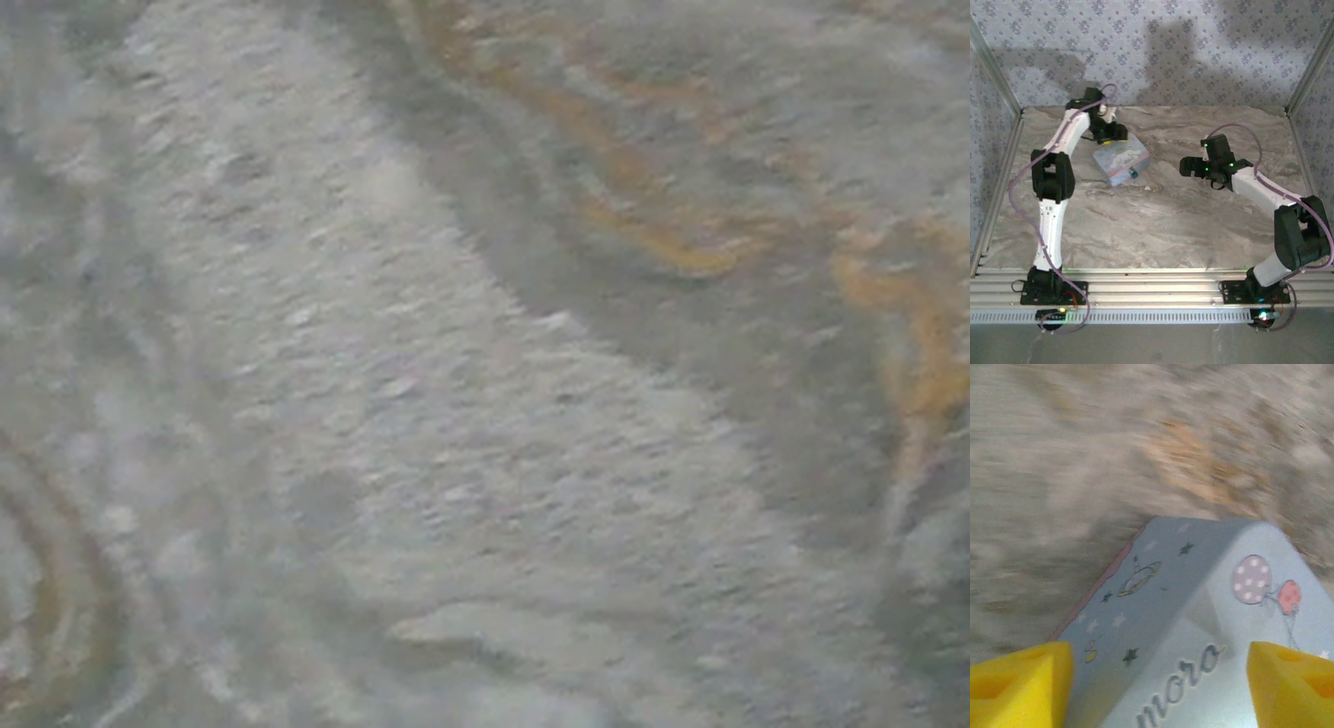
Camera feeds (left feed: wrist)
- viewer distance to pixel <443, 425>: 21 cm.
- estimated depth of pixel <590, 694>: 20 cm.
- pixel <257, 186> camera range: 23 cm.
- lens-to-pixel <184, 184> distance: 23 cm.
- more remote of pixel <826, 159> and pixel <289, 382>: Pixel <289, 382>.
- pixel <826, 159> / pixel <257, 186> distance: 10 cm.
